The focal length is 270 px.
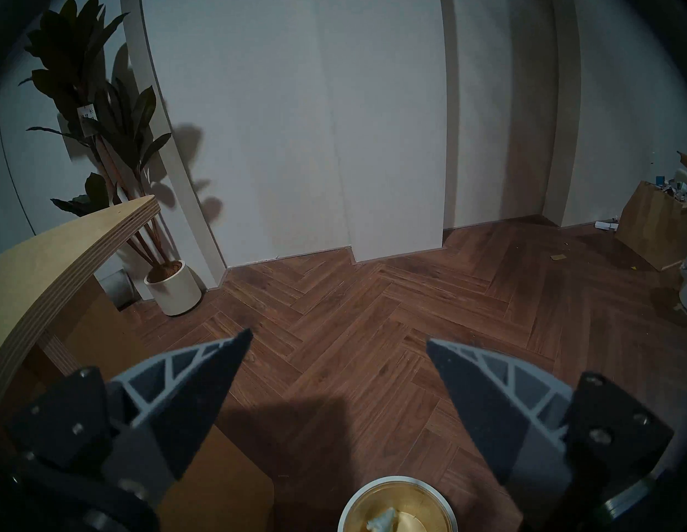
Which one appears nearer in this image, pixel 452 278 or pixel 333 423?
pixel 333 423

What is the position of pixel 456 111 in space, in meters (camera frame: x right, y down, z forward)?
(0.586, -0.796, 1.295)

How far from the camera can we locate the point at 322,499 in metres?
0.59

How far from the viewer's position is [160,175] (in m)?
1.13

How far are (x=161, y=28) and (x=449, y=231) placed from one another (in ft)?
6.08

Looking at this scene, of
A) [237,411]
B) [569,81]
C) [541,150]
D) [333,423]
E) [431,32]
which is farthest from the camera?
[541,150]

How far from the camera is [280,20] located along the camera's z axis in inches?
39.40

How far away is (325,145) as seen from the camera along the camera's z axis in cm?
131.8

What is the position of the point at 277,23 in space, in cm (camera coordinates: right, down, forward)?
(-28.8, -106.7, 100.8)

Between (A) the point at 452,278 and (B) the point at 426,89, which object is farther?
(A) the point at 452,278

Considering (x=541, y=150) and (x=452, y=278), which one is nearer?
(x=452, y=278)

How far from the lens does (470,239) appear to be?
1.51 m

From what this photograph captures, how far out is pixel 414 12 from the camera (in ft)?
2.92

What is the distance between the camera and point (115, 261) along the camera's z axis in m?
1.49

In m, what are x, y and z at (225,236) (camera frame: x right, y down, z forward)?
(-0.688, -0.173, 1.530)

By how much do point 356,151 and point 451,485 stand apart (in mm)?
1230

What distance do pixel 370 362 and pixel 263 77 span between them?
4.276 feet

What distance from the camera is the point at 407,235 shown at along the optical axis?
1.43 m

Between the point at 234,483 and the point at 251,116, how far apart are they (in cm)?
139.0

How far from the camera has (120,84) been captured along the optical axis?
33.69 inches

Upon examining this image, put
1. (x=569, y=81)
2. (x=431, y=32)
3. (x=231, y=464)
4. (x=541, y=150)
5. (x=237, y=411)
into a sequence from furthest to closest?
1. (x=541, y=150)
2. (x=569, y=81)
3. (x=431, y=32)
4. (x=237, y=411)
5. (x=231, y=464)

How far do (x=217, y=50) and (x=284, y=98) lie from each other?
378mm

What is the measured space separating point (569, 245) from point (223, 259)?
2.00 meters
